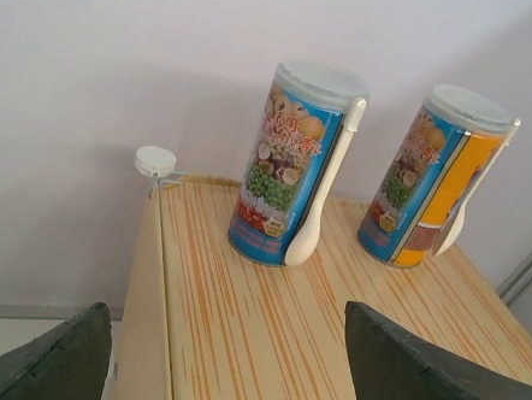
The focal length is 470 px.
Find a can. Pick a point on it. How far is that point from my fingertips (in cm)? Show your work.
Where the fingertips would meet: pixel (226, 315), depth ≈ 14.9 cm
Can: pixel (311, 95), depth ≈ 28.8 cm
Forward = object depth - fingertip depth = 28.8 - 14.9 = 13.9 cm
Right of the fingertips ≈ 5.0 cm
Down from the fingertips ≈ -11.7 cm
Distance = √(forward² + right² + down²) = √(13.9² + 5.0² + (-11.7)²) = 18.8 cm
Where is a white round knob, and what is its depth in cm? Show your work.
Location: (153, 159)
Edge pixels: (136, 159), (175, 164)
Apparent size = √((175 - 136)² + (164 - 159)²) = 39 px
Physical size ≈ 3.3 cm
Distance from the camera = focal length × physical size / apparent size = 470 × 3.3 / 39 = 39.8 cm
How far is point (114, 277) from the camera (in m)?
0.657
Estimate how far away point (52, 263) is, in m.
0.613
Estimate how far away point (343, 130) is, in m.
0.299
